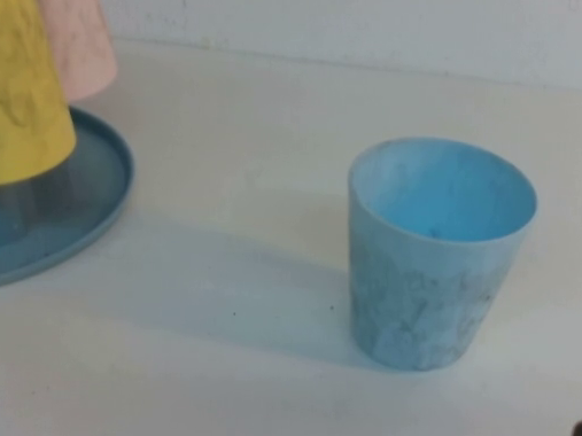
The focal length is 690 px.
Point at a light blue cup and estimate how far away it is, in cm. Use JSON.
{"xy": [440, 250], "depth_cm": 27.2}
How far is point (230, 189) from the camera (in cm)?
42.8
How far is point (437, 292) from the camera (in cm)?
29.0
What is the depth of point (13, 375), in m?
0.303
